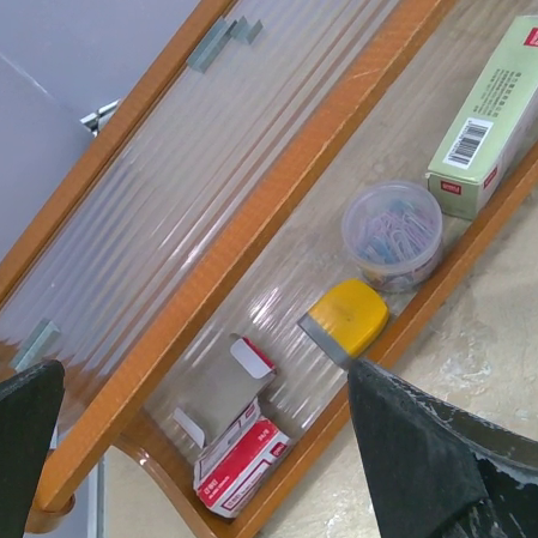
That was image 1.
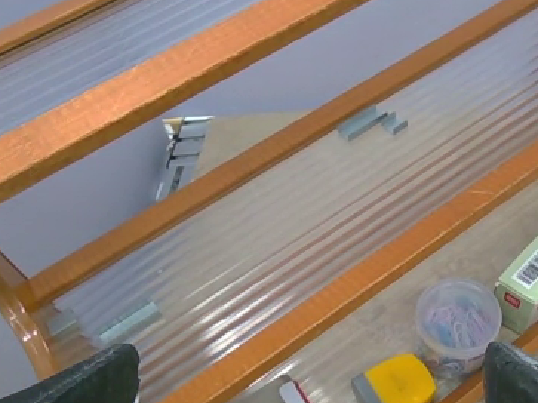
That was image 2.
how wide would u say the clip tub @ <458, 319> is 57 mm.
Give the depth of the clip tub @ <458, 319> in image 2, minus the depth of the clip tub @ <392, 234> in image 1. 124 mm.
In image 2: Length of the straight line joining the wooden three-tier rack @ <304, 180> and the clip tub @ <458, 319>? 150 mm.
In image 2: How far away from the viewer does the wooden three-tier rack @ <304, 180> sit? 369 mm.
